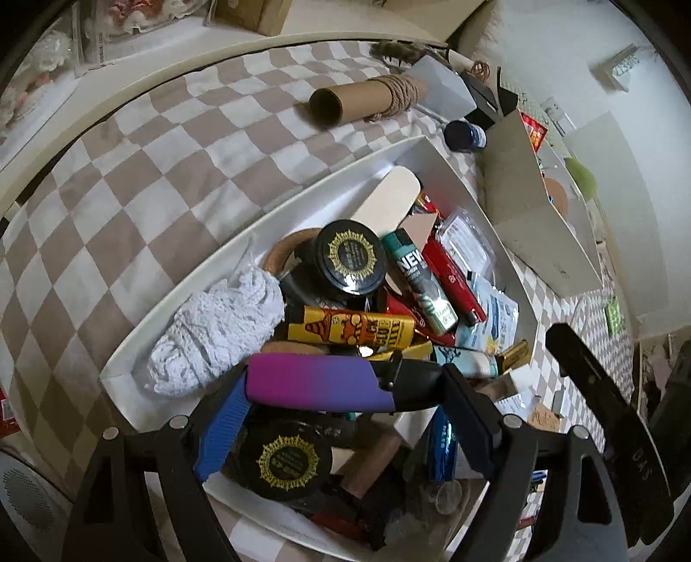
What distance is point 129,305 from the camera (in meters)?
0.120

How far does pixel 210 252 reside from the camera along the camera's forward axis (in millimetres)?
150

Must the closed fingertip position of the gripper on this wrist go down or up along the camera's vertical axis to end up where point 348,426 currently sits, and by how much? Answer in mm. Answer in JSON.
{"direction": "down", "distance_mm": 43}

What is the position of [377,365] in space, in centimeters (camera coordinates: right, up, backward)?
(1.4, -2.8, -10.5)

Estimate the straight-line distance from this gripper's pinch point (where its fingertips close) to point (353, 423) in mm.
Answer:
46

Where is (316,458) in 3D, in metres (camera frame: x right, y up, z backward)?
(-0.013, -0.080, -0.115)

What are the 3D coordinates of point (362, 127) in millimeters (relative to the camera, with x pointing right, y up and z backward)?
(20, 182, -244)

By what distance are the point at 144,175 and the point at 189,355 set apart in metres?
0.142

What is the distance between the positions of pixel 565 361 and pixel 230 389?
0.524ft

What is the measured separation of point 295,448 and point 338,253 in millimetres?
106

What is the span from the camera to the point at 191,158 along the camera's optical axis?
6.09 inches

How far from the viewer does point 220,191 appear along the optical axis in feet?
0.529

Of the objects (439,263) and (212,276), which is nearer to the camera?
(212,276)

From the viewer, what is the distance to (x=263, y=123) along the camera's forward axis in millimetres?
188

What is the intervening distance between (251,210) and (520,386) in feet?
0.817

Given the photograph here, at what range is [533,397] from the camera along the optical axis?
0.211 metres

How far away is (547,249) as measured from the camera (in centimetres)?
32.5

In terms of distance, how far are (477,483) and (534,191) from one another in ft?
1.157

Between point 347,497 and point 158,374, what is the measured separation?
132 mm

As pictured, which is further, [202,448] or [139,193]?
[139,193]

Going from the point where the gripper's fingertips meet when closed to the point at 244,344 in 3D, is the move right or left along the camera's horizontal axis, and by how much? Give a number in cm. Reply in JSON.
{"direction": "left", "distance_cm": 4.4}

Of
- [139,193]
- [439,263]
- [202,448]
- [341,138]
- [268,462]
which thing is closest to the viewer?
[202,448]

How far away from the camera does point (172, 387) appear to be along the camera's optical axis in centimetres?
9.4

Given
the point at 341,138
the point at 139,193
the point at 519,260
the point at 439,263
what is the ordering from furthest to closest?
1. the point at 519,260
2. the point at 341,138
3. the point at 439,263
4. the point at 139,193

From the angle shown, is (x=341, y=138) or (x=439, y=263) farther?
(x=341, y=138)

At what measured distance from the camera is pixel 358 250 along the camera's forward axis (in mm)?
156

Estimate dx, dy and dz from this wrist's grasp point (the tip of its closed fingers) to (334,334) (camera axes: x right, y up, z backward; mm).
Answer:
(-4, 13, -19)
